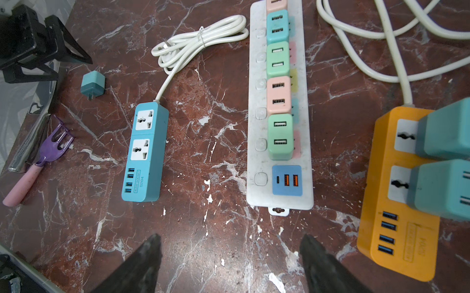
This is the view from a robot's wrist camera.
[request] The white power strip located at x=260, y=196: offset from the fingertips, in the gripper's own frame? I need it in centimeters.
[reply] 4.2 to the right; 5.8 down; 9.7 forward
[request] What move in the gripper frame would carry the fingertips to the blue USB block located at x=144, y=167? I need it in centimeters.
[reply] 13.3 to the left; 6.0 down; 16.6 forward
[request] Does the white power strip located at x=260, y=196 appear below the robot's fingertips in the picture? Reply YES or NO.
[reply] NO.
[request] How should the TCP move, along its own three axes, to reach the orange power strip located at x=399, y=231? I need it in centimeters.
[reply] 17.0 to the right; 5.5 down; 4.7 forward
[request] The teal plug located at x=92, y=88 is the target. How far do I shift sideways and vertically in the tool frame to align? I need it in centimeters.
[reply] 29.4 to the left; 3.2 up
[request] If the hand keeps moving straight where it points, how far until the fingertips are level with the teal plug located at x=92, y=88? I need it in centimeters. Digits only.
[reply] 32.0
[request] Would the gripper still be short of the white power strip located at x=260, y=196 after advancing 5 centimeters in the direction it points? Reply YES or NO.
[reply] YES.
